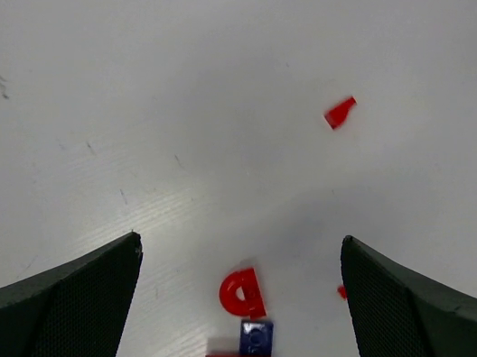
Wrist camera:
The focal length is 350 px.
### Suppose the small dark blue-purple brick at 256,336 is centered in the frame; which way should the camera turn to center the wedge instead, right or left?
right

### Starting your eye at the wedge in the image and moving it to the small dark blue-purple brick at 256,336, does your gaze move left or right?
left

